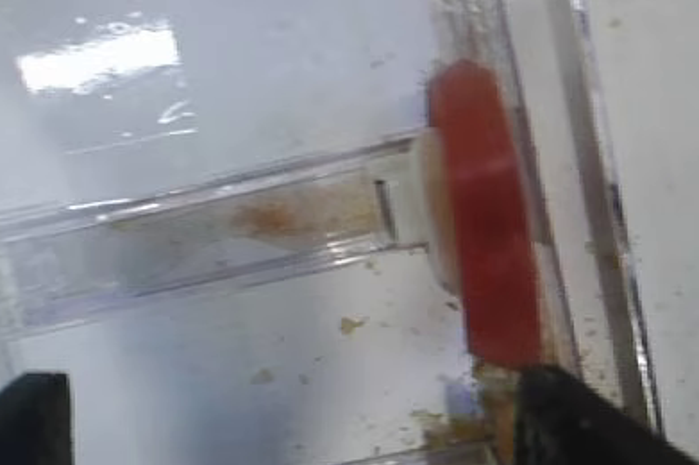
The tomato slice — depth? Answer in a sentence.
Relative to the camera, the tomato slice sits at a depth of 0.211 m.
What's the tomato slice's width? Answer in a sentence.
A grasp on the tomato slice requires a jaw opening of about 0.017 m.
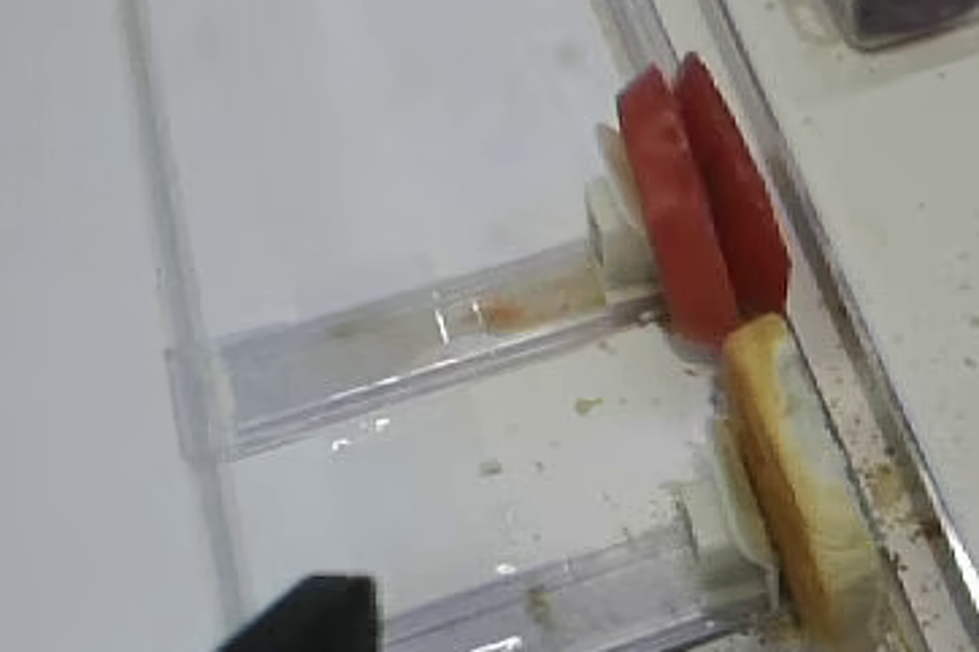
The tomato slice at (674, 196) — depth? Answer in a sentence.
Relative to the camera, the tomato slice at (674, 196) sits at a depth of 0.356 m.
